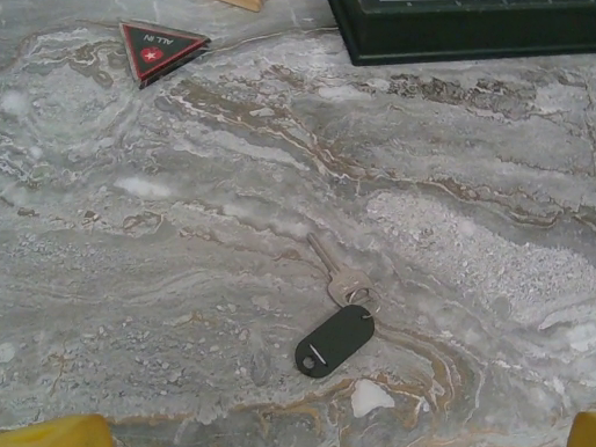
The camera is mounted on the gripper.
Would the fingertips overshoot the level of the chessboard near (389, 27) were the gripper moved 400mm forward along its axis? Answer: Yes
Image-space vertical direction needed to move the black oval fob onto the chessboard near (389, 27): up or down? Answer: Up
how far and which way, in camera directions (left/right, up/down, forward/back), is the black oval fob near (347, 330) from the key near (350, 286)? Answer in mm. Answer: 3mm to the left / 23mm down / 17mm back
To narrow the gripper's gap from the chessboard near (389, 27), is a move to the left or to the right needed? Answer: Right
